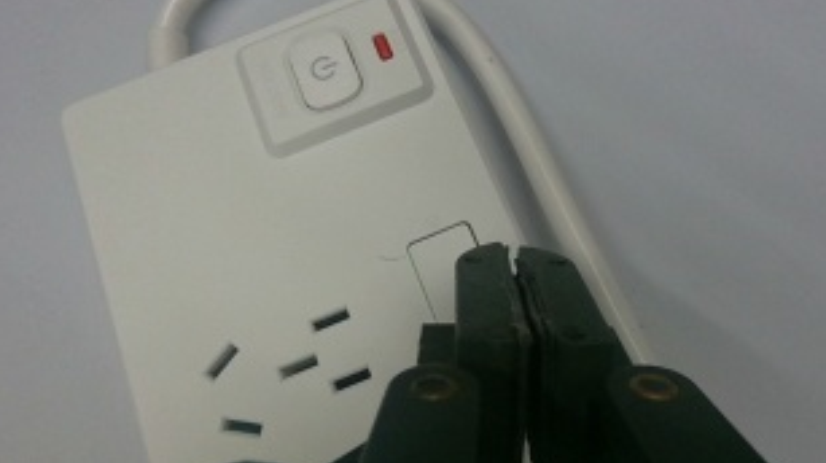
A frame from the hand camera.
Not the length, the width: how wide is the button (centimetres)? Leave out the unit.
1.2
